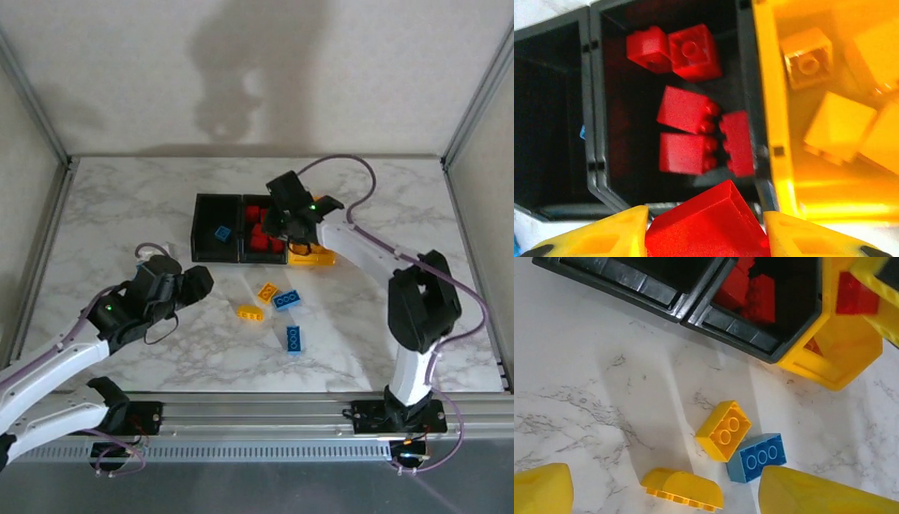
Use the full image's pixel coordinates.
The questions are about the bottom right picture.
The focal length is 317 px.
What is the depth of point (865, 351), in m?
0.36
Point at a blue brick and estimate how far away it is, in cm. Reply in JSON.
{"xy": [757, 457], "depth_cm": 30.3}
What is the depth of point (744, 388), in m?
0.34
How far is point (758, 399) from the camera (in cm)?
34.5
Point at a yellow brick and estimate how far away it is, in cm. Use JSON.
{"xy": [724, 428], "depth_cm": 28.8}
